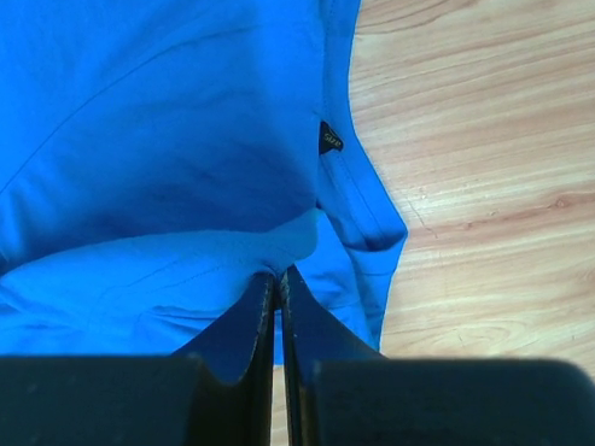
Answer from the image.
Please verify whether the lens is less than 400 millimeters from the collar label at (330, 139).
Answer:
yes
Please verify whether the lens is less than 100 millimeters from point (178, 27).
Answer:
no
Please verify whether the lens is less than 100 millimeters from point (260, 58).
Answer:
no
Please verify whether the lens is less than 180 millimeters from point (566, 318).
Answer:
no
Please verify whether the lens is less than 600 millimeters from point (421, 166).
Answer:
yes
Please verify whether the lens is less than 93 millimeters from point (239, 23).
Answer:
no
